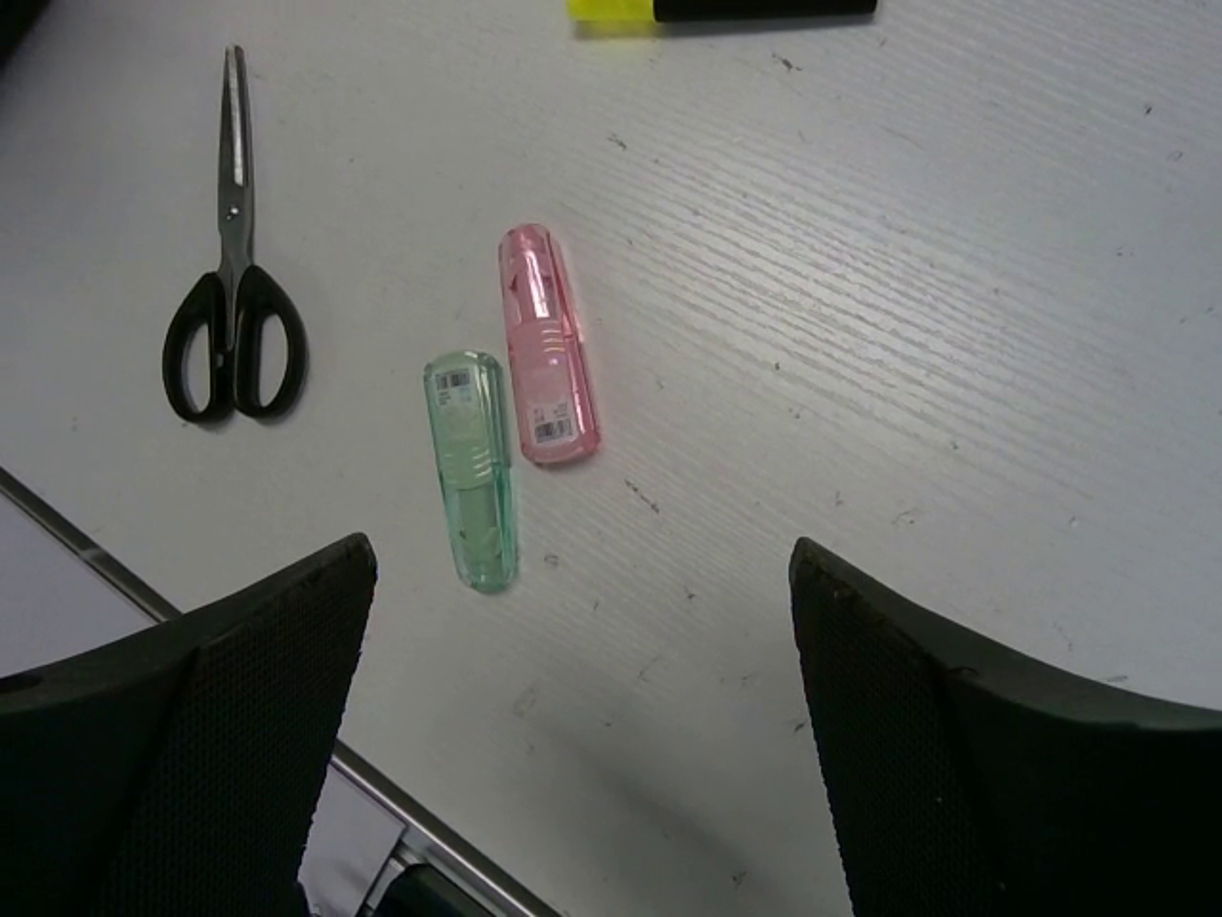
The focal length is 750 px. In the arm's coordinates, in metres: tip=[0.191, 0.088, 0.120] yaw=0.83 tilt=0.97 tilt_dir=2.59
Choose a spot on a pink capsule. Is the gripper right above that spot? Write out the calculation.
Pink capsule: pixel (558, 425)
Where the gripper would land: (676, 536)
Offset right in the picture ≈ -0.039 m
Offset up in the picture ≈ 0.036 m
Picture right, in the arm's axes = (cos(yaw), sin(yaw)) = (cos(0.83), sin(0.83)) = (0.675, 0.738)
Picture up, in the arm's axes = (-sin(yaw), cos(yaw)) = (-0.738, 0.675)
Move = offset right × picture right + offset up × picture up = -0.039 × (0.675, 0.738) + 0.036 × (-0.738, 0.675) = (-0.053, -0.004) m
Goal = tip + move = (0.191, 0.088) + (-0.053, -0.004) = (0.138, 0.084) m
Length of the move = √((-0.053)² + (-0.004)²) = 0.053 m
Lined up (within 0.02 m)? 0.053 ≥ 0.02, so no
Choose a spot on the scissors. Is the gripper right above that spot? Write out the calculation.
Scissors: pixel (235, 297)
Where the gripper would land: (676, 536)
Offset right in the picture ≈ -0.178 m
Offset up in the picture ≈ 0.092 m
Picture right, in the arm's axes = (cos(yaw), sin(yaw)) = (cos(0.83), sin(0.83)) = (0.675, 0.738)
Picture up, in the arm's axes = (-sin(yaw), cos(yaw)) = (-0.738, 0.675)
Move = offset right × picture right + offset up × picture up = -0.178 × (0.675, 0.738) + 0.092 × (-0.738, 0.675) = (-0.188, -0.069) m
Goal = tip + move = (0.191, 0.088) + (-0.188, -0.069) = (0.003, 0.019) m
Length of the move = √((-0.188)² + (-0.069)²) = 0.200 m
Lined up (within 0.02 m)? 0.200 ≥ 0.02, so no
